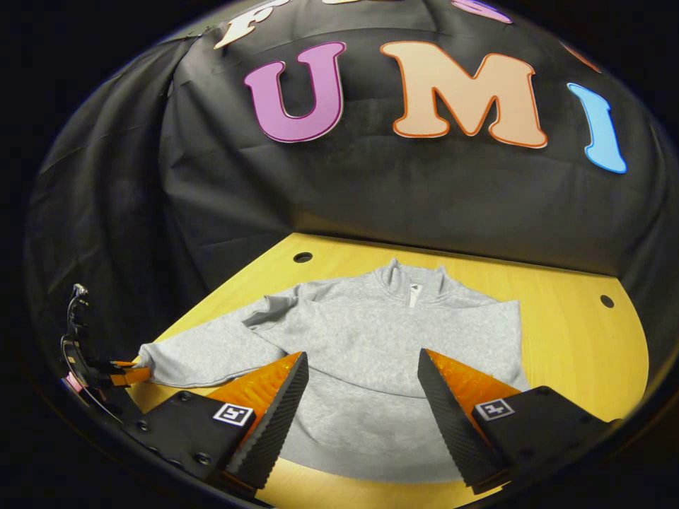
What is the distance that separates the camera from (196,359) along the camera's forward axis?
1.079 feet

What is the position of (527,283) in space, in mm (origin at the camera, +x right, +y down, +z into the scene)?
(423, 71, 378)

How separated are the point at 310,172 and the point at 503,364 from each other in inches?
24.85

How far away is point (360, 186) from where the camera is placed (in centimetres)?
52.9

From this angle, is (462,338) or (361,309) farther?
(361,309)

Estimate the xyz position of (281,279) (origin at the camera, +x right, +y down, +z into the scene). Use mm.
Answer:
(-143, 68, 536)

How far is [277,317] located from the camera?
1.348ft

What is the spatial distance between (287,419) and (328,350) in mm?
265

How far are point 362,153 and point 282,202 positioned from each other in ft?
0.964

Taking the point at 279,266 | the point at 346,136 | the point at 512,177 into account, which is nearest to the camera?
the point at 512,177

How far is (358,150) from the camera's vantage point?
47.9 centimetres

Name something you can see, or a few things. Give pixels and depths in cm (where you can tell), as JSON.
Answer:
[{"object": "yellow wooden table", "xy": [565, 338]}, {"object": "soft grey sweatshirt", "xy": [368, 354], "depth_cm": 31.6}]

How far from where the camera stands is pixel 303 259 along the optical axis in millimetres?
606

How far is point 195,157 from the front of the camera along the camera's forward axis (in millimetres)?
519

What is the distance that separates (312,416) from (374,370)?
0.389 ft

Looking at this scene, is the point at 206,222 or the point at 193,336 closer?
the point at 193,336

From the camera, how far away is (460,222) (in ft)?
1.541

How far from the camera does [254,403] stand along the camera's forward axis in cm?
7.8
